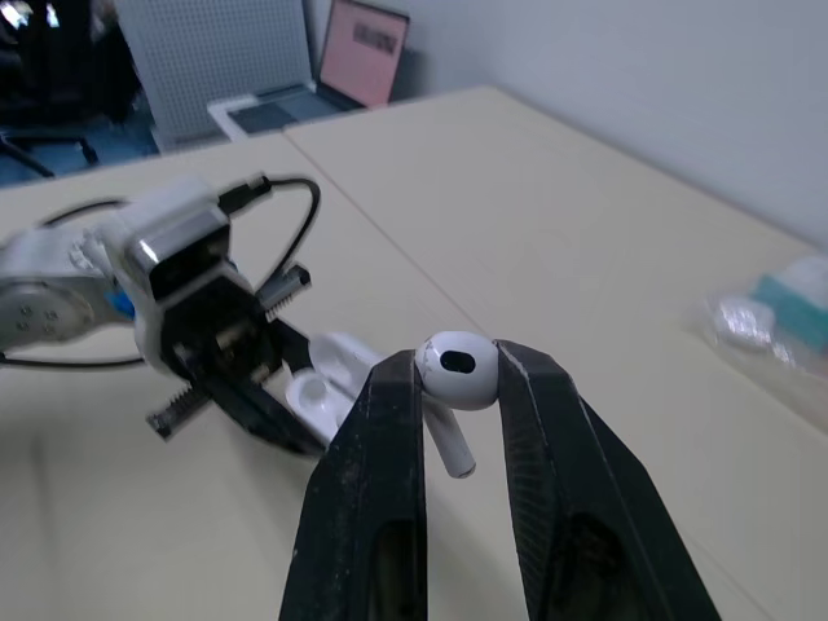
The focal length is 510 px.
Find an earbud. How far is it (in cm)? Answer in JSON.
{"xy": [456, 361], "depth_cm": 9.7}
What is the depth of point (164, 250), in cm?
20.2
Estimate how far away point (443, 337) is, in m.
0.100
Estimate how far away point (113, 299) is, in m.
0.262
